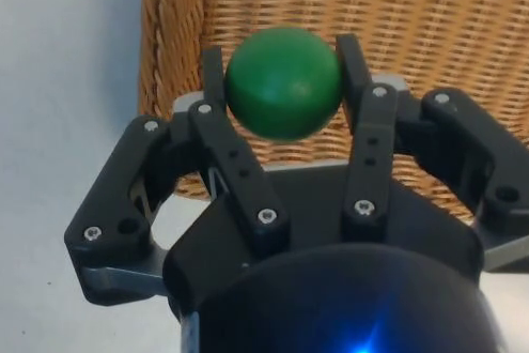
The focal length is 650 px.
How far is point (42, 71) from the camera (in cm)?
42.8
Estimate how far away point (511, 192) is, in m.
0.15
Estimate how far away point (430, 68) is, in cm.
40.7
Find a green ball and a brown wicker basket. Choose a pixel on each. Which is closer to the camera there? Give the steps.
Green ball: at (282, 78), depth ≈ 19.4 cm
Brown wicker basket: at (441, 3), depth ≈ 37.8 cm
Compare the depths: 19.4 < 37.8
Closer to the camera: green ball
